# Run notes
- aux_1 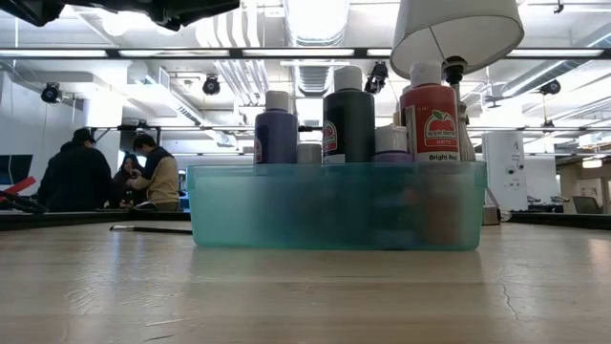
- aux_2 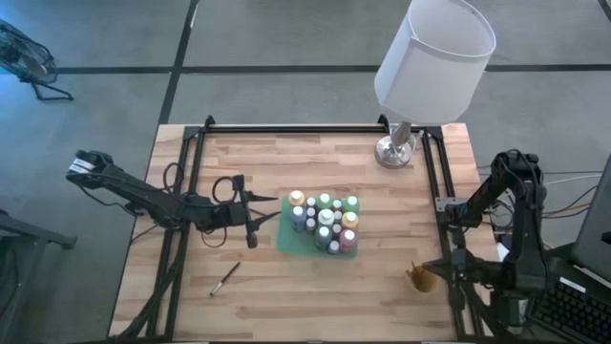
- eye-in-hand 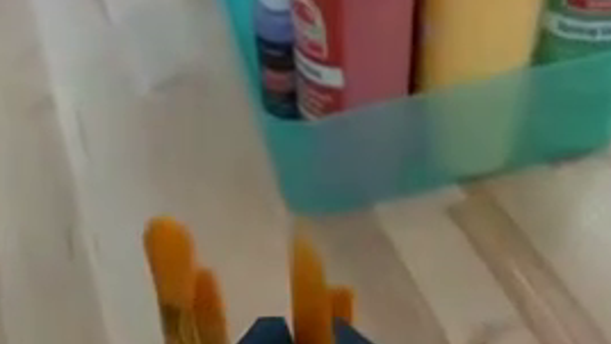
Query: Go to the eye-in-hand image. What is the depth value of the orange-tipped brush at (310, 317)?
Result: Somewhere near 9.7 centimetres.
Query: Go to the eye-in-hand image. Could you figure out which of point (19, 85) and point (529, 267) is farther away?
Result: I'd go with point (19, 85).
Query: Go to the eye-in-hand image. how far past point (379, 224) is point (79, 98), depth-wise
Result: I'd say 7.6 centimetres.
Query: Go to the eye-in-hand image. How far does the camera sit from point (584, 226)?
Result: It's 34.2 centimetres away.
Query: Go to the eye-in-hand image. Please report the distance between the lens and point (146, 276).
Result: About 33.6 centimetres.
